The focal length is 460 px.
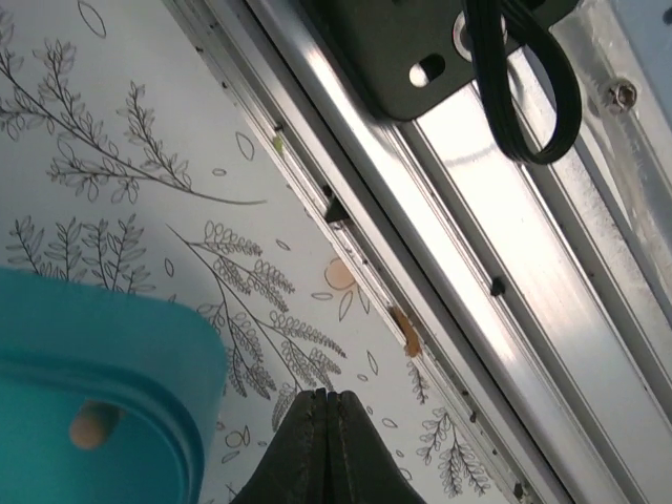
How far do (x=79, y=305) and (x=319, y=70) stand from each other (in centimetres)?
10.0

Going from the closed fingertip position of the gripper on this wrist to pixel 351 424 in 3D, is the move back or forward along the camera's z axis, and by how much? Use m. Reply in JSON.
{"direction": "back", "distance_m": 0.021}

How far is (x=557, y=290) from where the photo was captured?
0.517 feet

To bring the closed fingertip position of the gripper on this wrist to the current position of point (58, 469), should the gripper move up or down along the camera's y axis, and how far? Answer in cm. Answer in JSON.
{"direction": "down", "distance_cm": 3.5}

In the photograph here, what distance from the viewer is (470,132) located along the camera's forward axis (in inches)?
5.72

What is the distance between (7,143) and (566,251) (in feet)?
0.590

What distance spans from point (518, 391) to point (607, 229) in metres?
0.063

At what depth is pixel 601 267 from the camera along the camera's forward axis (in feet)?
0.517

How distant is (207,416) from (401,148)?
0.332 feet

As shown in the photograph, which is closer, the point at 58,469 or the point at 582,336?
the point at 58,469

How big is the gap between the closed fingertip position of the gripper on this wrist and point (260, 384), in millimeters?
62

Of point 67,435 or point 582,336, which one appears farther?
point 582,336

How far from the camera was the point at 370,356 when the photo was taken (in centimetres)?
15.6

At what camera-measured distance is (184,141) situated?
136mm

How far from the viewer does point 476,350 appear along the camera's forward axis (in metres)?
0.158

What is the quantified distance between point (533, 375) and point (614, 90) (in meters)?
0.096

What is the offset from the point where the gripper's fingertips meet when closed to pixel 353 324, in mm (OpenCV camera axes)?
(8, -10, 58)

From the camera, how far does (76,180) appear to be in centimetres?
13.4

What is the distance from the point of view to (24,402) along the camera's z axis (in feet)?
0.445

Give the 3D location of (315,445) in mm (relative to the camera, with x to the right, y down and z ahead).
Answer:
(-3, 30, 70)

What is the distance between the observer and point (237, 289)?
0.146 metres

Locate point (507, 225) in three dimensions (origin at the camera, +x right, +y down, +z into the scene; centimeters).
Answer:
(5.6, -0.9, 15.2)

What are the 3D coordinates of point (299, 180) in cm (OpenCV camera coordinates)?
(-1.2, -2.3, 14.4)

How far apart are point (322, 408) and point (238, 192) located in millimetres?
81
